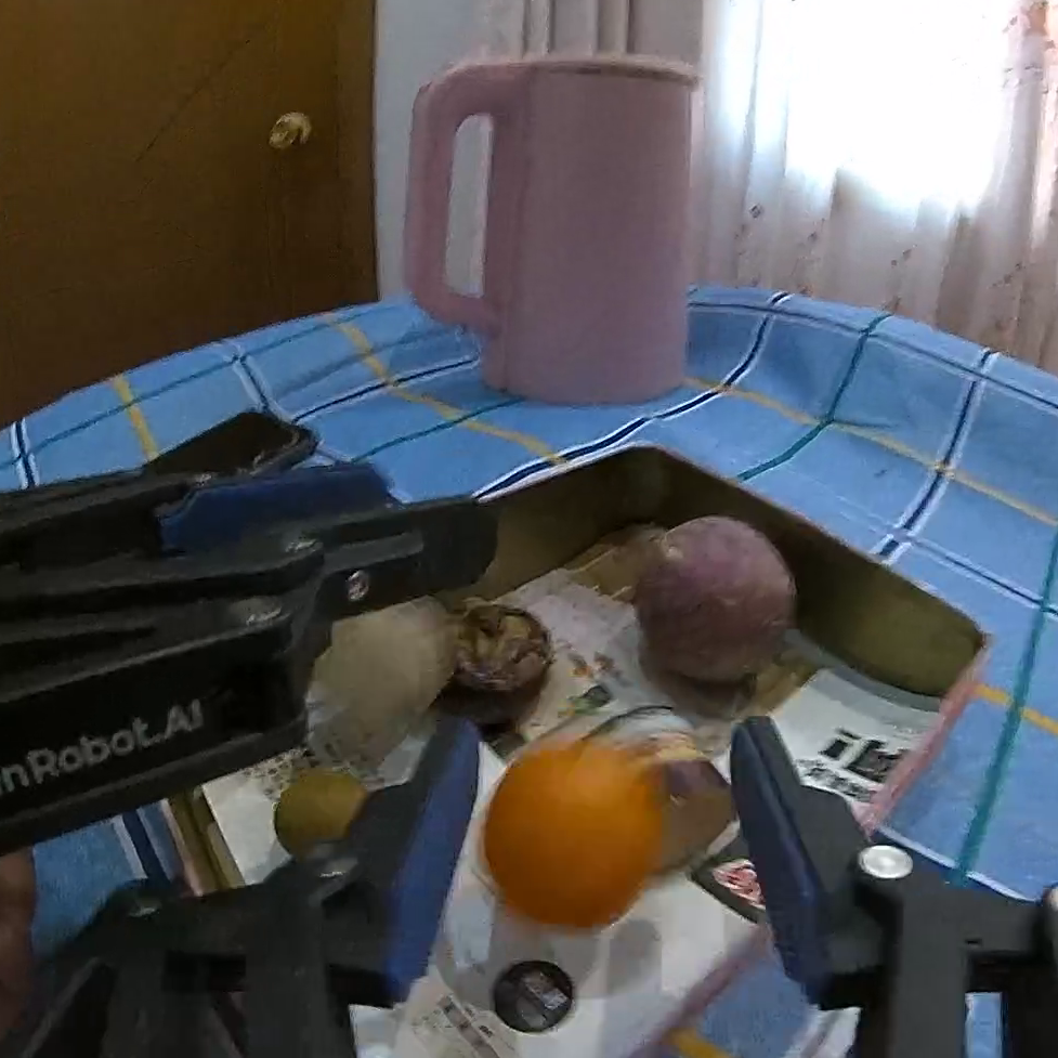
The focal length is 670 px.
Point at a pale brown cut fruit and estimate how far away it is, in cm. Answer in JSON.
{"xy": [388, 670], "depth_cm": 16.3}
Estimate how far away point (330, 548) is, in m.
0.108
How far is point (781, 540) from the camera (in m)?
0.218
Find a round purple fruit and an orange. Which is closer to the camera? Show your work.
Round purple fruit: at (716, 600), depth ≈ 18.6 cm
Orange: at (577, 833), depth ≈ 11.9 cm
Compare the depths: 11.9 < 18.6
Answer: orange
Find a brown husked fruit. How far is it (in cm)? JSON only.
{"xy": [501, 643], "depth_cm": 18.7}
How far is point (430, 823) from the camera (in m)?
0.089
